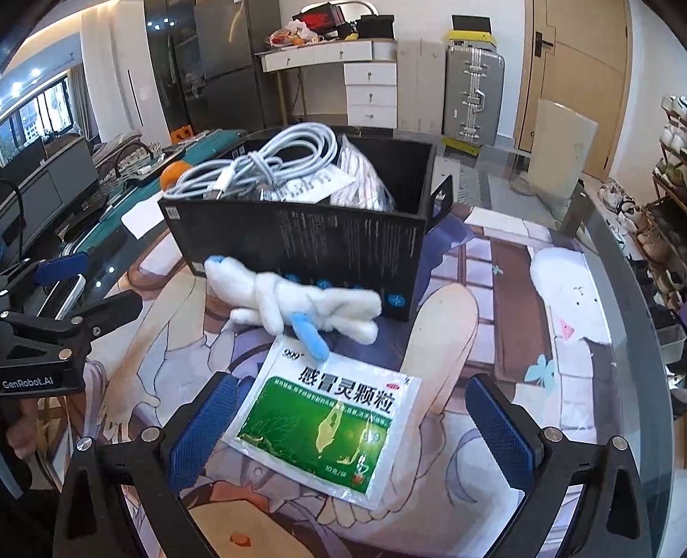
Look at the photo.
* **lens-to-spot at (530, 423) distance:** 6.4 centimeters
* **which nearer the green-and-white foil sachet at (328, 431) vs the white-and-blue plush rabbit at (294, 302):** The green-and-white foil sachet
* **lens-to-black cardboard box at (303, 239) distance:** 14.0 centimeters
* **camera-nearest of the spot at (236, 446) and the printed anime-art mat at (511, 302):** The spot at (236, 446)
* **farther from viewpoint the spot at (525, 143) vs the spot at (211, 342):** The spot at (525, 143)
